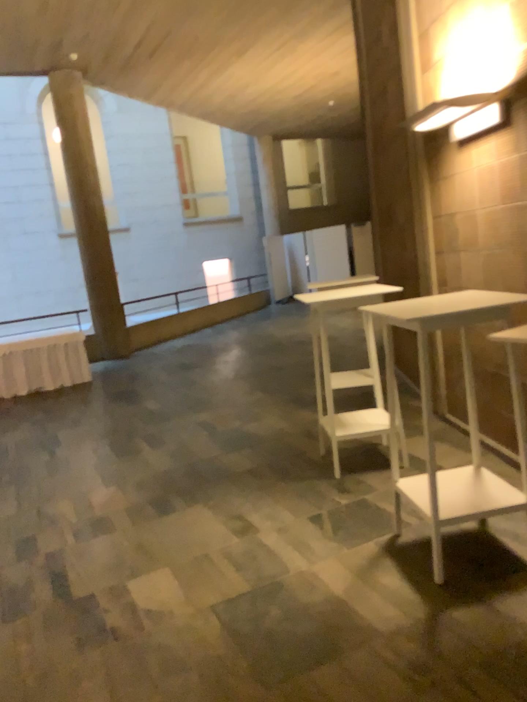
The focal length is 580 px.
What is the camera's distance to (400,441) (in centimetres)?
289

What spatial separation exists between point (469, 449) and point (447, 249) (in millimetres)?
1869

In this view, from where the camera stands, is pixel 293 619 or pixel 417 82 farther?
pixel 417 82

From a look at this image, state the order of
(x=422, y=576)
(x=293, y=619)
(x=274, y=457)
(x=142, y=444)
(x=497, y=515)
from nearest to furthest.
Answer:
(x=293, y=619) < (x=422, y=576) < (x=497, y=515) < (x=274, y=457) < (x=142, y=444)

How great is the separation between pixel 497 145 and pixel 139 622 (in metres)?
3.08

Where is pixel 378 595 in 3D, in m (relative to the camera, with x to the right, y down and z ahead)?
(0.49, 1.06, 2.45)

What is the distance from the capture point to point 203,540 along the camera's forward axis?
3.13 meters

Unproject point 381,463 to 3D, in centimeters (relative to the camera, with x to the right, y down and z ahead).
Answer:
(80, 81, 392)

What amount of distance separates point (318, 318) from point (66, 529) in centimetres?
200

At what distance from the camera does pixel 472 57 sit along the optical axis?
3424 millimetres

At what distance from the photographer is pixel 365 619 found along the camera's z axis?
2.31 meters

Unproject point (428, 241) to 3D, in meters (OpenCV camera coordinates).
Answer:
(1.30, -0.80, 4.56)

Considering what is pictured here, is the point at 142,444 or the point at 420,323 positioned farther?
the point at 142,444

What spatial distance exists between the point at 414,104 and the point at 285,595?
3654mm

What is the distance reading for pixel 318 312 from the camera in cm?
367

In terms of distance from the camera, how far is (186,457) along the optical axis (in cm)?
442

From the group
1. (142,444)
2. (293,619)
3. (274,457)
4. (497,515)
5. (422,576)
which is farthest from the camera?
(142,444)

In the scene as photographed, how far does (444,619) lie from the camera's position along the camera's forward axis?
225cm

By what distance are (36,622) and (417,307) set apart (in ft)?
7.15

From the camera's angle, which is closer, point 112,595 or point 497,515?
point 112,595

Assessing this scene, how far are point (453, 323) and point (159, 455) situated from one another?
9.35ft

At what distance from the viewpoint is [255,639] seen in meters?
2.28

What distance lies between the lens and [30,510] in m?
3.83
